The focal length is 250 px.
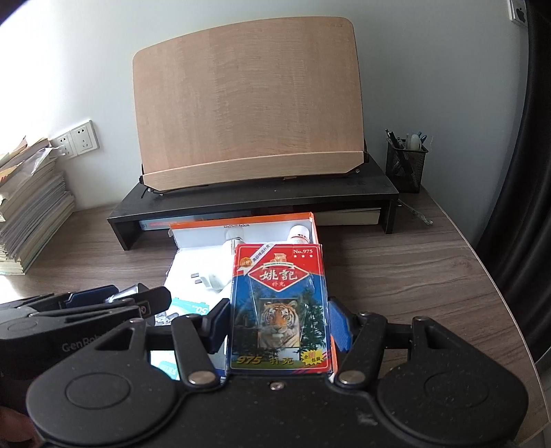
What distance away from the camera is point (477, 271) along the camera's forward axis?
0.303m

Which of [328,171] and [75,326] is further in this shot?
[328,171]

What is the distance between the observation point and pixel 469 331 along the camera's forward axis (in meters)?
0.236

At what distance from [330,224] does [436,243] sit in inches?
7.17

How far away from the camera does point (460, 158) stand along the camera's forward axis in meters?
0.505

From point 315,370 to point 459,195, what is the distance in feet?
2.278

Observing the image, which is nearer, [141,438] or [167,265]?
[141,438]

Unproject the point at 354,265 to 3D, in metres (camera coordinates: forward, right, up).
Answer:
(0.349, 0.108, -0.034)

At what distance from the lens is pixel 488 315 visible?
0.243 metres

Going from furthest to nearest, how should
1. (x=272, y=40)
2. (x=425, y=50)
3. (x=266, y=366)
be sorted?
(x=425, y=50) > (x=272, y=40) > (x=266, y=366)

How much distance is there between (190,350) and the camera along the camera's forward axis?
0.070 m

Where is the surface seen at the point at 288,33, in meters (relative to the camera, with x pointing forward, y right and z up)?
(0.307, 0.019, 0.327)

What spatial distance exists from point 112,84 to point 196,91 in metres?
0.284

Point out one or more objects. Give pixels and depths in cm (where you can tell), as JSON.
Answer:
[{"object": "orange-rimmed white box", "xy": [241, 221], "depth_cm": 38.1}, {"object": "mesh pen holder", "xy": [405, 165]}, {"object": "tiger", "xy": [280, 307], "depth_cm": 13.1}]

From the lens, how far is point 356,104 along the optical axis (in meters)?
0.352

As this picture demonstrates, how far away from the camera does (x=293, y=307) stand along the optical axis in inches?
5.15

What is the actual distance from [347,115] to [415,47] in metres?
0.271

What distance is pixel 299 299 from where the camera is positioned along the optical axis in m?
0.134
